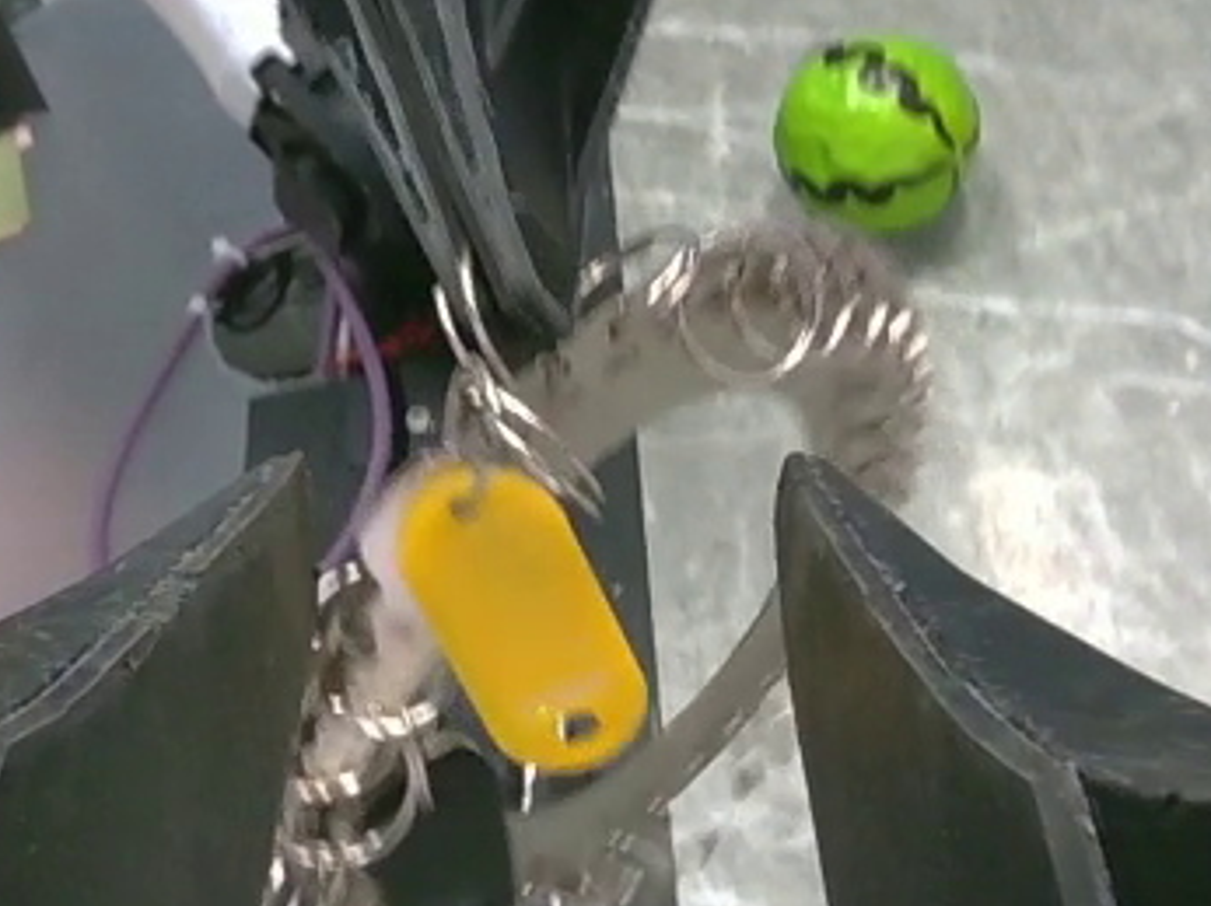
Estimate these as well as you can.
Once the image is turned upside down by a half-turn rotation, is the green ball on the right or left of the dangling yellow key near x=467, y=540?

Left

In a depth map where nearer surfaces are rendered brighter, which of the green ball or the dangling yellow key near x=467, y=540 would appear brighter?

The dangling yellow key

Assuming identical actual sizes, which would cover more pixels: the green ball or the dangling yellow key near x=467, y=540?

The dangling yellow key

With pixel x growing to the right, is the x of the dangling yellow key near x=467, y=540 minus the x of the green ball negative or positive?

Negative

